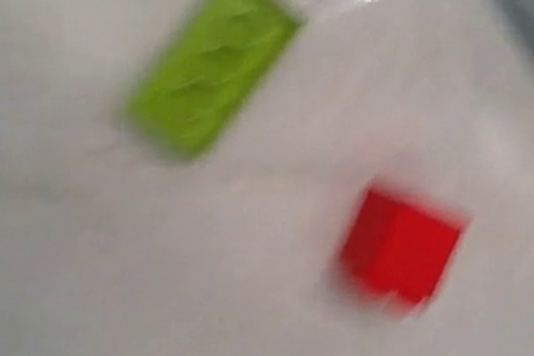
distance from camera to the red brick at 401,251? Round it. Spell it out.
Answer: Ten inches
